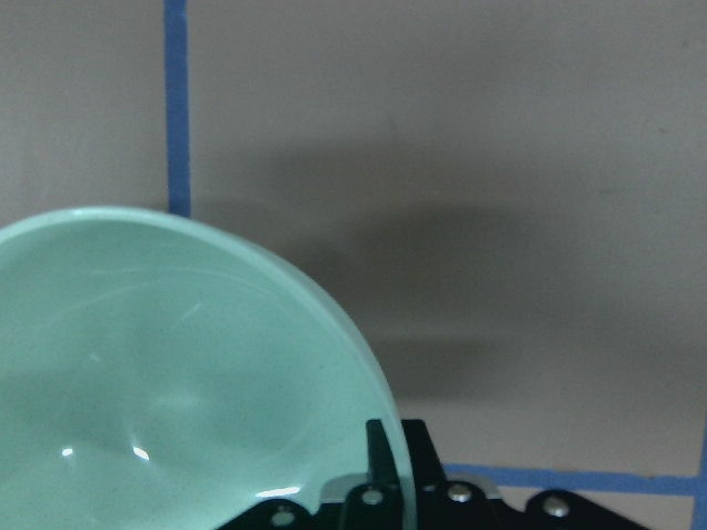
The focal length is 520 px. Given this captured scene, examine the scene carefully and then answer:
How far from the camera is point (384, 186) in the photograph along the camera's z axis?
211mm

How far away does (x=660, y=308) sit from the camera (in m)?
0.211

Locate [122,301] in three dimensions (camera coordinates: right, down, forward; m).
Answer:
(-0.077, 0.012, 0.173)

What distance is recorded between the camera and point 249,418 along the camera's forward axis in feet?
0.606

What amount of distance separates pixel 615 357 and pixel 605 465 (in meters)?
0.049

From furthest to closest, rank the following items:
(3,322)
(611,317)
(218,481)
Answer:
(611,317)
(218,481)
(3,322)

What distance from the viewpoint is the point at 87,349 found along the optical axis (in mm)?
176

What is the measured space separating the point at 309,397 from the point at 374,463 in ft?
0.166

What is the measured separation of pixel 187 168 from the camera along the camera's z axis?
0.704 ft

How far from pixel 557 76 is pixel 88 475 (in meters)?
0.226

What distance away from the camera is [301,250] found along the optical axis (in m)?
0.217

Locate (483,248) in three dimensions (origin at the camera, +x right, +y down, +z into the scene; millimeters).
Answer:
(53, -7, 212)

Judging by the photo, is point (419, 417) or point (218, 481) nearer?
point (218, 481)

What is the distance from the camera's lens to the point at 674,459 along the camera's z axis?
0.221 m

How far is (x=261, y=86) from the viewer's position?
0.681 ft

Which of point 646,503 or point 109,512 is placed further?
point 646,503

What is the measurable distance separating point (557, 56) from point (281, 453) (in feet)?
0.596

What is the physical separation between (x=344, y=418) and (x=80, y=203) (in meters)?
0.145

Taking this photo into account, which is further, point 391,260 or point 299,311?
point 391,260

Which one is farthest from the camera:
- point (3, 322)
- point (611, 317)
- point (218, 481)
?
point (611, 317)

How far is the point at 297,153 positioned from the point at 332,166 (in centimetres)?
1.5

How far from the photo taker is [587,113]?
20.1cm

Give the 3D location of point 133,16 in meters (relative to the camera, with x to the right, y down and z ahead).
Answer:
(-0.087, -0.099, 0.206)
